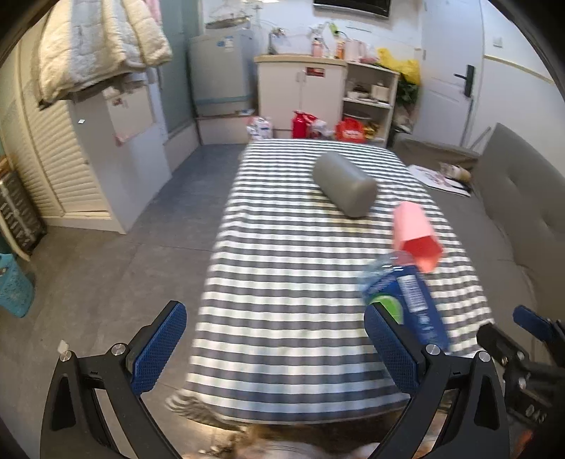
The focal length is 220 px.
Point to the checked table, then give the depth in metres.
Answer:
(283,282), 0.242 metres

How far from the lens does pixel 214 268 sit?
0.254m

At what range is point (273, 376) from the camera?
0.171 metres

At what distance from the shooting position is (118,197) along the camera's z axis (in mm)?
933

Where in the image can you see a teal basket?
[14, 285]

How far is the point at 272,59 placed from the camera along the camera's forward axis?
1303mm

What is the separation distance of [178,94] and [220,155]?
66.6 cm

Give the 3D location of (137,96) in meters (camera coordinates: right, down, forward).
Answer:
(-0.801, -0.852, 0.873)

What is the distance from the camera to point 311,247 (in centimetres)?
27.7

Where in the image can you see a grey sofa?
(512, 197)

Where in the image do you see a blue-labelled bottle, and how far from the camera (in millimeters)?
(405, 299), 147 millimeters

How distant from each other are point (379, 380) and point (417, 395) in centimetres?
15.5

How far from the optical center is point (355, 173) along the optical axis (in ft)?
0.934

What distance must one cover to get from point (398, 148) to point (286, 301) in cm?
102.2

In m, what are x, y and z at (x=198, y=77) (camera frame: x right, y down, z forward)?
(-0.634, -1.384, 1.365)

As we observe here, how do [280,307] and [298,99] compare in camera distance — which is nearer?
[280,307]

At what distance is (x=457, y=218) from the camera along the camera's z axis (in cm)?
63.9

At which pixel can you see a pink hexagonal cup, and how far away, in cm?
(415, 231), 21.4 cm

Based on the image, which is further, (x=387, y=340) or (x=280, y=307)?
(x=280, y=307)

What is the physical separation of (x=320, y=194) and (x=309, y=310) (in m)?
0.210

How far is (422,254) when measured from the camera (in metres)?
0.217

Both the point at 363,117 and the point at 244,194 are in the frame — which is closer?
the point at 244,194

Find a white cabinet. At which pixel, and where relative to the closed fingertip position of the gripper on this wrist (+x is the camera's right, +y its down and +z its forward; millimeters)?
(116,148), offset (-826, -524, 706)
